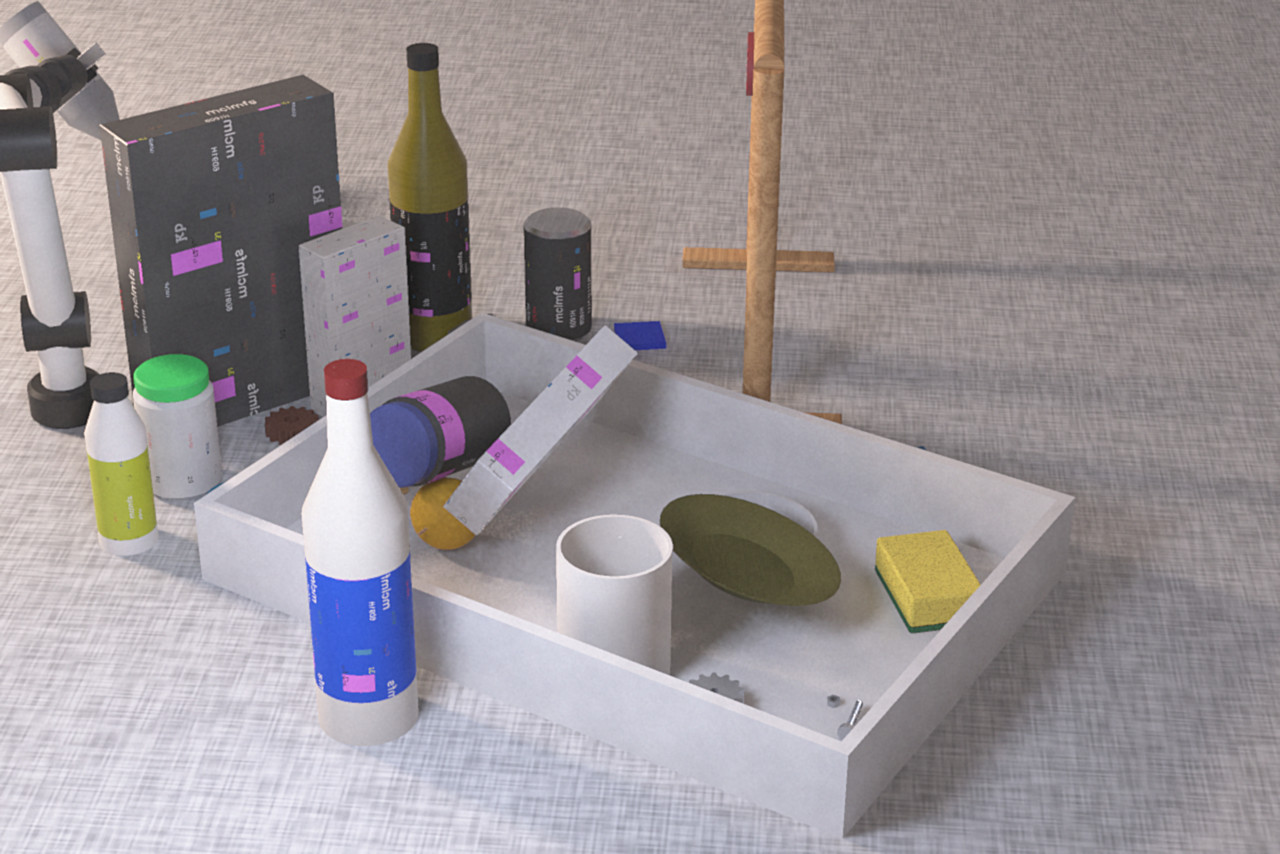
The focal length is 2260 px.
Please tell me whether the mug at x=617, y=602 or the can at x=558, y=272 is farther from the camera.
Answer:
The can
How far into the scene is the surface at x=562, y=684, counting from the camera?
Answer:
169cm
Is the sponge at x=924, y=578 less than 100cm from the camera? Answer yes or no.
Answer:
No
